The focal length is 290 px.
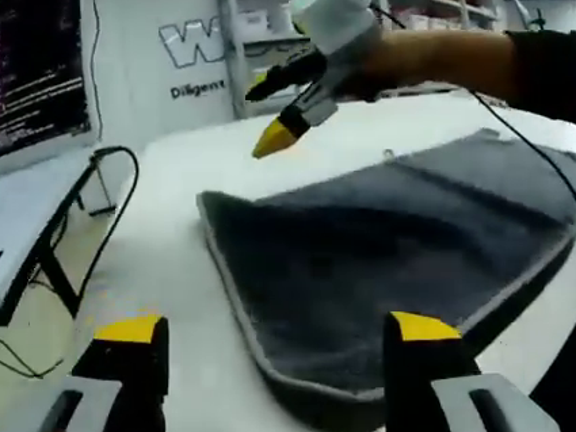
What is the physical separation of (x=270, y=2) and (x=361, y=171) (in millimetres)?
2701

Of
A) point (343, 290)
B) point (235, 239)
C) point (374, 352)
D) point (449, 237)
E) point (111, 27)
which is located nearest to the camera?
point (374, 352)

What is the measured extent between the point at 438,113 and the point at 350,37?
0.790 meters

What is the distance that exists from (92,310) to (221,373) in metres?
0.151

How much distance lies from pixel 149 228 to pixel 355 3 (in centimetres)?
37.6

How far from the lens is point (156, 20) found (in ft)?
6.451

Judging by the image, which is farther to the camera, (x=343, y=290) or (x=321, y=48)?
(x=321, y=48)

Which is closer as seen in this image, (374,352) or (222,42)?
(374,352)

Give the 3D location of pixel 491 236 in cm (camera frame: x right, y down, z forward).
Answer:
(21.6, 2.6, 24.9)

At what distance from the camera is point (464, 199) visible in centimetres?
32.4

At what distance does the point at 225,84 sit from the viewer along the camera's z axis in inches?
97.28

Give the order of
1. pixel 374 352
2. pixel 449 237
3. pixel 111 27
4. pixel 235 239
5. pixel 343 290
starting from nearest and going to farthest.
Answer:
pixel 374 352
pixel 343 290
pixel 449 237
pixel 235 239
pixel 111 27

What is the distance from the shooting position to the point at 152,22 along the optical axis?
1.957 m

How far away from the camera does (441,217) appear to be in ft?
0.976

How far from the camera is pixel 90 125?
0.242 meters

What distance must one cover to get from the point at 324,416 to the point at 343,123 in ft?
2.631

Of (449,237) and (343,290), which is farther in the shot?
(449,237)

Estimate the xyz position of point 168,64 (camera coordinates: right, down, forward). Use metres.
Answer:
(-1.078, -1.365, 2.182)

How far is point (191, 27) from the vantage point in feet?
6.996

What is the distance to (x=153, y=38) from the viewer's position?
2.028m

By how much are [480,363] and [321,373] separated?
0.355ft

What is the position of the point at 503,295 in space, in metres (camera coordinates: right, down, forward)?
(0.173, 0.068, 0.176)

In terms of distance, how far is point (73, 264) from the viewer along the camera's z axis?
1618 mm
